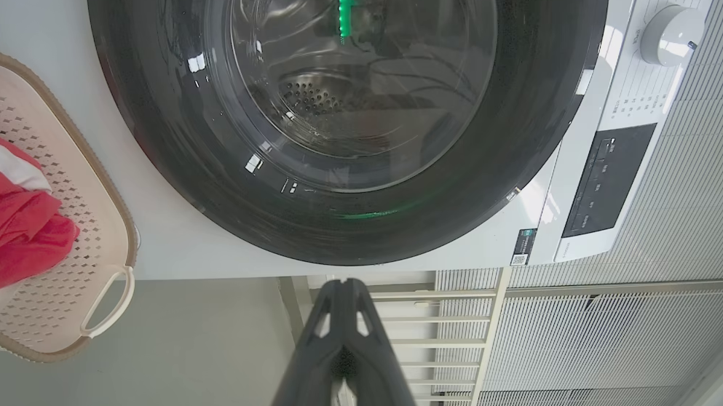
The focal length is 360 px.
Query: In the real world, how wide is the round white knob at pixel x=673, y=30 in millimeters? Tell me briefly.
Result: Looks like 58 millimetres.
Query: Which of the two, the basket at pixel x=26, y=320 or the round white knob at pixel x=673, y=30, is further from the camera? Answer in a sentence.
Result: The basket lies farther out.
